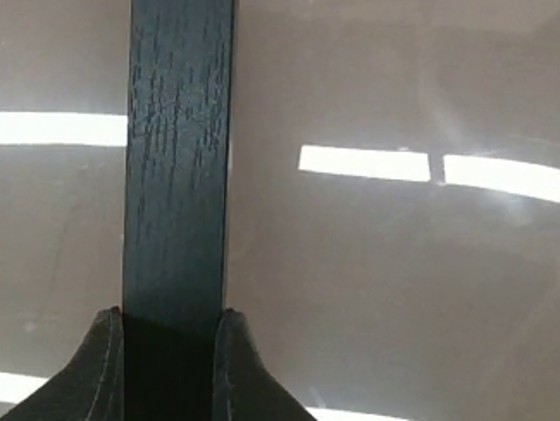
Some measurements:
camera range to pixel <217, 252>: 0.138m.
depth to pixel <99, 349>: 0.115m.
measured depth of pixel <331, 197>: 0.190m.
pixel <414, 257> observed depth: 0.194m.
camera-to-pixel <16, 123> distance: 0.179m.
